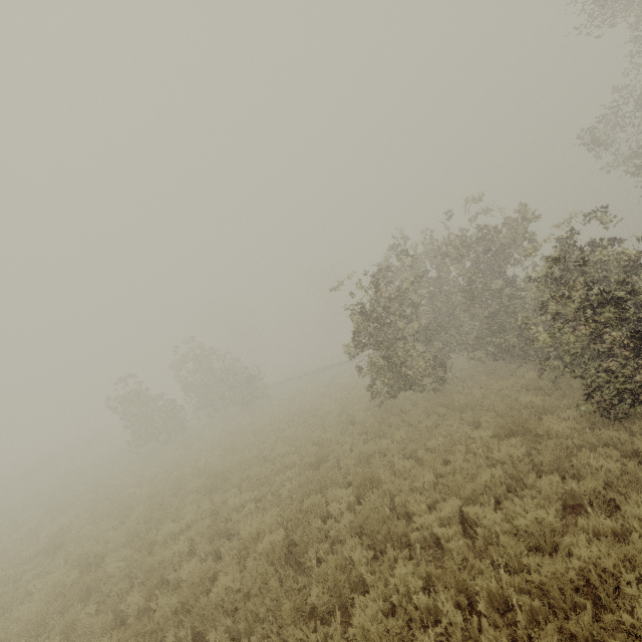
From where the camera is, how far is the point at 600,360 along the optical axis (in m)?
6.94

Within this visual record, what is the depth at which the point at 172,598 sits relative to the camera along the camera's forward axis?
573cm

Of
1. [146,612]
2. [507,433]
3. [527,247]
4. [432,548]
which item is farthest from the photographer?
[527,247]

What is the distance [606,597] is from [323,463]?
707 cm

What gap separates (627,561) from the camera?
12.6ft

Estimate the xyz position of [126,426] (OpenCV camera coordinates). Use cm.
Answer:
(-1360, 741, 2248)

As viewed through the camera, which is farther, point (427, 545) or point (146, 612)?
point (146, 612)

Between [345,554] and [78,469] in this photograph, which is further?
[78,469]

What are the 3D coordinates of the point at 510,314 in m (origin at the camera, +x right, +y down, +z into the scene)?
(7.43, -0.26, 12.61)

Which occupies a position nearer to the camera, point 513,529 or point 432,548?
point 513,529

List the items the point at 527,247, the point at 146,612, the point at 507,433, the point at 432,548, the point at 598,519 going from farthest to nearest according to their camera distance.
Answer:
the point at 527,247 > the point at 507,433 > the point at 146,612 > the point at 432,548 > the point at 598,519

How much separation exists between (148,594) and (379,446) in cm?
649

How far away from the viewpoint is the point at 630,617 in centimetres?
320

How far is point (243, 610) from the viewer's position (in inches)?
200

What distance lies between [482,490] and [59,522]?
16.1m

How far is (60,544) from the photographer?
1096 centimetres

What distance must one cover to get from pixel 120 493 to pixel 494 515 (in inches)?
582

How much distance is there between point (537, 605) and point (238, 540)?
6541 millimetres

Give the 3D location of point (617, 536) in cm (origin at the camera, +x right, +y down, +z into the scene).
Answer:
(428, 311, 463)

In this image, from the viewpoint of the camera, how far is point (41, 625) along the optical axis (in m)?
6.76

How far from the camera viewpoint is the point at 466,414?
10148mm

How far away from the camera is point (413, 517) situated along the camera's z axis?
650cm

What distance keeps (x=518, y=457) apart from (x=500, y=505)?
4.46ft
